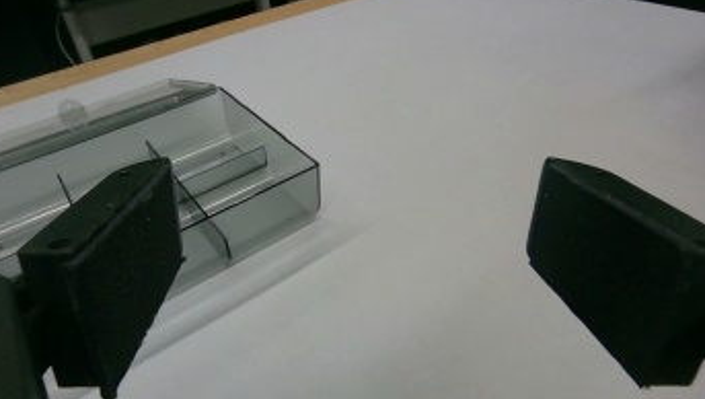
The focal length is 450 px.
Identify whichever of the spot at pixel 229,68 and the box at 204,140 lies farther from the camera. spot at pixel 229,68
Find the depth of the spot at pixel 186,379. In cm, please. 20
Give me the range from the camera to the spot at pixel 364,389. In cm, please. 20
What depth does the camera see the spot at pixel 167,301 at in cm? 23
how far away is the spot at pixel 336,375 from the camera in this shot
In cm, please. 20
hey which is further back, the spot at pixel 91,3 or the spot at pixel 144,54 spot at pixel 91,3
